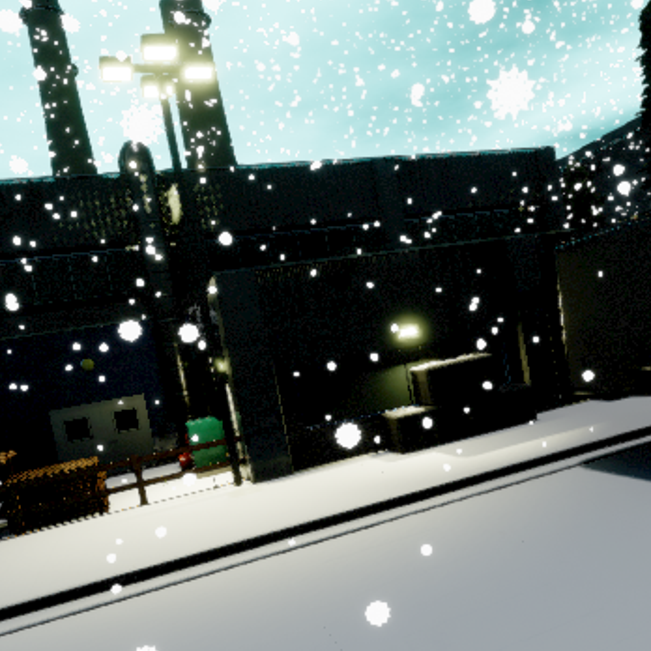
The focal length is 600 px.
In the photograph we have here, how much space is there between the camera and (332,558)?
28.1ft

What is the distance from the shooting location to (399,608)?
21.3ft

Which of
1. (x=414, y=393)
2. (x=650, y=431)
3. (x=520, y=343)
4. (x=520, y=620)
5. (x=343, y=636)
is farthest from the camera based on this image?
(x=520, y=343)

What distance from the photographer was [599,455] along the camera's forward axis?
11171mm

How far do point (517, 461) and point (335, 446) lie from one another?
5.07m

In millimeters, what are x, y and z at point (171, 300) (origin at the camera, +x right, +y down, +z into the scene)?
(-5094, -737, 20710)

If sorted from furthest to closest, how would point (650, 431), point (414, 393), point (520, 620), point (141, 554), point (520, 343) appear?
point (520, 343) → point (414, 393) → point (650, 431) → point (141, 554) → point (520, 620)

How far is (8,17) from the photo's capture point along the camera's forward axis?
322 cm

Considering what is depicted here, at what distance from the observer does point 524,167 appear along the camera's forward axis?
26.7m

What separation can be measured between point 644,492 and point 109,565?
851 cm

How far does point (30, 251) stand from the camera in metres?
20.8

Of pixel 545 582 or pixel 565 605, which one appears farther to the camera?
pixel 545 582

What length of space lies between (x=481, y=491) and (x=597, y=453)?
2.80 metres

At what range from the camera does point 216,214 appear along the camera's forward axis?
2265 cm

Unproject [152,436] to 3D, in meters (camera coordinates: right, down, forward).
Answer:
(-5.99, 4.00, 21.25)

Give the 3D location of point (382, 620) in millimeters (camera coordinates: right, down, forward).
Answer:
(255, 1309, 2527)

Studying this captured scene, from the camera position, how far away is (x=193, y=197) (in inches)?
877

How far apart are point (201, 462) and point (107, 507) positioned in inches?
116

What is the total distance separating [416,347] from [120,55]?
922cm

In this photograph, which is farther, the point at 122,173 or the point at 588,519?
the point at 122,173

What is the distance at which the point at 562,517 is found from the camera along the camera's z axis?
8.37 metres

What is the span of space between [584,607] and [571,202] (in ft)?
148

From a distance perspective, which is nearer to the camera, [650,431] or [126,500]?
[650,431]
